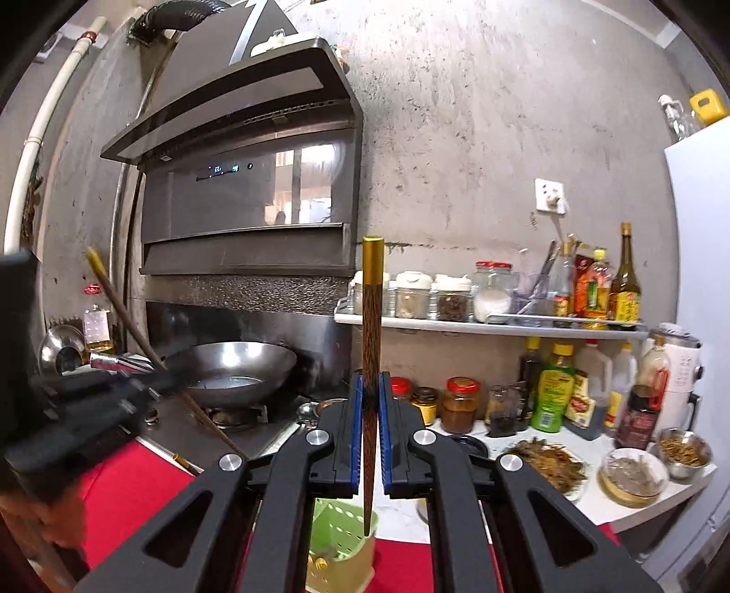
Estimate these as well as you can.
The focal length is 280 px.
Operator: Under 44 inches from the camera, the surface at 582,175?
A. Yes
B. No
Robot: A. Yes
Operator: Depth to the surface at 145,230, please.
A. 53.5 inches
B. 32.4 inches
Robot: B. 32.4 inches
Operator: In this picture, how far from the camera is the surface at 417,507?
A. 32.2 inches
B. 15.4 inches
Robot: B. 15.4 inches
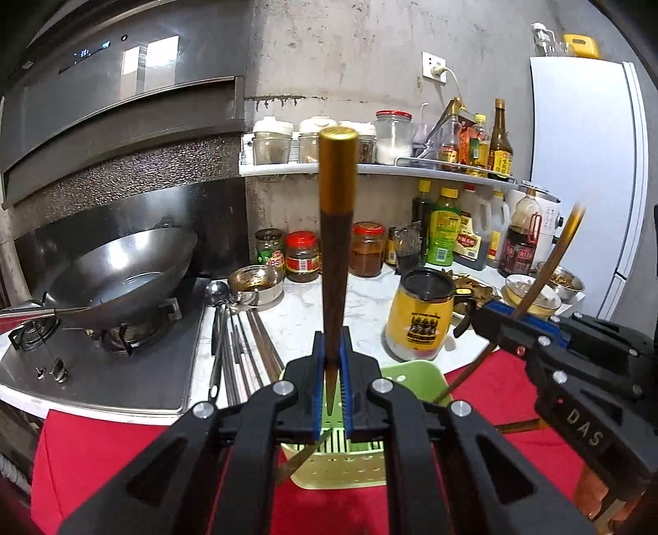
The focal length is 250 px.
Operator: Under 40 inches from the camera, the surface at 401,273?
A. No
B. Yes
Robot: B. Yes
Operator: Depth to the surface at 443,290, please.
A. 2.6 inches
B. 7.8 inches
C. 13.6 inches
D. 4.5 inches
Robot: C. 13.6 inches
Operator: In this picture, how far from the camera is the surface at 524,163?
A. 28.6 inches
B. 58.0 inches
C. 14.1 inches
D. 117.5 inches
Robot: A. 28.6 inches
